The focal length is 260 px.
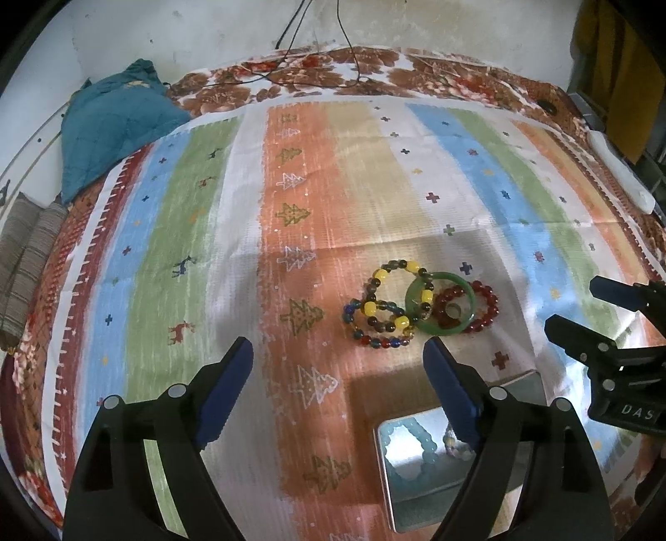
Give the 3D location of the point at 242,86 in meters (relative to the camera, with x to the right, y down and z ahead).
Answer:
(-0.264, -0.523, 0.532)

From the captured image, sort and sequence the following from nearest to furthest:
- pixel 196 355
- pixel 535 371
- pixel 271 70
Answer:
pixel 535 371
pixel 196 355
pixel 271 70

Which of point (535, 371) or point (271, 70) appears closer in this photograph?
point (535, 371)

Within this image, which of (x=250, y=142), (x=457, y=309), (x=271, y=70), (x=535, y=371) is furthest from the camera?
(x=271, y=70)

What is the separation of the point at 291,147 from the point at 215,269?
24.1 centimetres

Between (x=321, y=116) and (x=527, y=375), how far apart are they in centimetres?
52.2

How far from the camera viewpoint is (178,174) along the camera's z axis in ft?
1.211

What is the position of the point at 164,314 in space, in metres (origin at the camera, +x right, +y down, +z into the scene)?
(-0.198, 0.046, 0.242)

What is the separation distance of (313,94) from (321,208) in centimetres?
39.5

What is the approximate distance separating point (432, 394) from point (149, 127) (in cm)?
74.6

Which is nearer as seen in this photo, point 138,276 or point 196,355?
point 196,355

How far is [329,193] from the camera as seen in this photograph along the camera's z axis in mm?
330

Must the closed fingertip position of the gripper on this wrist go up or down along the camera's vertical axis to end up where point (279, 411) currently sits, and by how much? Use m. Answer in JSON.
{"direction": "down", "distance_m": 0.083}

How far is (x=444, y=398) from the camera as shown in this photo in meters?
0.086

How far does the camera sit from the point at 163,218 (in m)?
0.317

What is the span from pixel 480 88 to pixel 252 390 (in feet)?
3.177

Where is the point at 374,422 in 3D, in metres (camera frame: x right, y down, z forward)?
(0.032, 0.129, 0.195)

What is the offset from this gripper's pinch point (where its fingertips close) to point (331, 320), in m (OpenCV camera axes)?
(-0.006, 0.009, 0.112)

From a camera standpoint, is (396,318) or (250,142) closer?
(396,318)

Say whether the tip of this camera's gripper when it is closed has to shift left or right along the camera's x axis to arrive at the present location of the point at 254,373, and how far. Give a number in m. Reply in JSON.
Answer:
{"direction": "left", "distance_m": 0.075}

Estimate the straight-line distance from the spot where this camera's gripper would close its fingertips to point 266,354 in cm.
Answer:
11.9

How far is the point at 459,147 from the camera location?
0.401 metres

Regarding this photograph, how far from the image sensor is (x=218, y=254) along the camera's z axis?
0.917ft

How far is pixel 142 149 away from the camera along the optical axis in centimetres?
42.4

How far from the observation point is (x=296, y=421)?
190 mm

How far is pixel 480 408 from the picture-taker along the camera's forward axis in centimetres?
6.5

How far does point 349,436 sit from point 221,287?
0.197 meters
